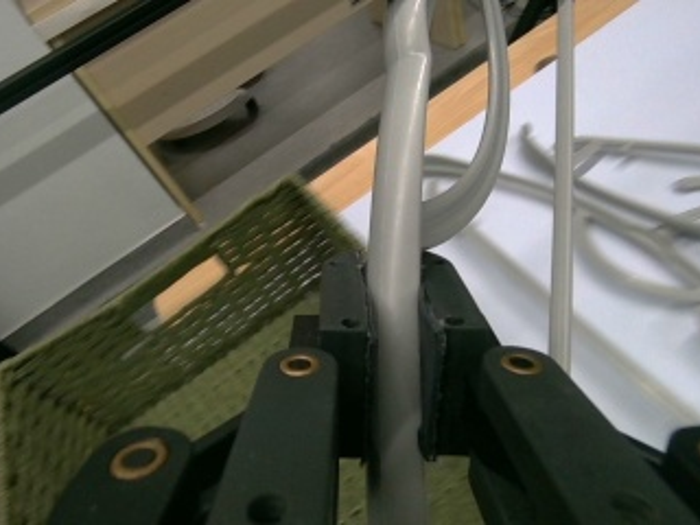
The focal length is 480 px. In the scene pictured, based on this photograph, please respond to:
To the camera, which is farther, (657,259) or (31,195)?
(31,195)

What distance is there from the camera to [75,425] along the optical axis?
1.188 ft

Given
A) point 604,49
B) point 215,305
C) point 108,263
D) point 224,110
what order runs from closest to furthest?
1. point 215,305
2. point 604,49
3. point 108,263
4. point 224,110

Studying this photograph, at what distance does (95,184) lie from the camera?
130.1 centimetres

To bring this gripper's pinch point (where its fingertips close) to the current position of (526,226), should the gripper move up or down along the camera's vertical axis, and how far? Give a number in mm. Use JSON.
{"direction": "up", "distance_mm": 38}

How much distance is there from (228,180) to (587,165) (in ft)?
4.642

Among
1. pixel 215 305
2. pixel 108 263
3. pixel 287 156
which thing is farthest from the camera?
pixel 287 156

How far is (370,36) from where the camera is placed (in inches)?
79.35

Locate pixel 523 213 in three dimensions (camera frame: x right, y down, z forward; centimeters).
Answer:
(15.2, -4.3, 42.2)

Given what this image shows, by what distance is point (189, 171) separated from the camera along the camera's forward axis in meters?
1.793

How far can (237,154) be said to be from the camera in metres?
1.762

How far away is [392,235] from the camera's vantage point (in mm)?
84

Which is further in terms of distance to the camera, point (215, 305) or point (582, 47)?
point (582, 47)

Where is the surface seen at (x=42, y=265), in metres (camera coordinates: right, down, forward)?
(-0.879, 0.010, 1.321)

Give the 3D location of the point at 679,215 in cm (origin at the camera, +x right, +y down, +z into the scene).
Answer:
(24.7, -3.5, 36.2)

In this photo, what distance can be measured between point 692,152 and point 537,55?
0.244 metres

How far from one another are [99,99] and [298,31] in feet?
1.992

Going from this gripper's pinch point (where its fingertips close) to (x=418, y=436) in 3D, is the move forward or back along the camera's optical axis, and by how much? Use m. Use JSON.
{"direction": "back", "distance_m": 0.033}

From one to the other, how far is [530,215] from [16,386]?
16.69 inches

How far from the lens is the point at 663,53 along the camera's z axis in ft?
1.637

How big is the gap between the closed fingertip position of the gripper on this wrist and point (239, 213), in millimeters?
262

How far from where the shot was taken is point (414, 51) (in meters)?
0.088

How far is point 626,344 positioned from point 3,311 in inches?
60.78

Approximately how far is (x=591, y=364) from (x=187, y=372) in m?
0.316

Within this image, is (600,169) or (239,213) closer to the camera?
(239,213)

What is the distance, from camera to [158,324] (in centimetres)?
37.3

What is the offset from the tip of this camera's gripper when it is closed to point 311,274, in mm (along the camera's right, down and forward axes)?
(-41, 4, 314)
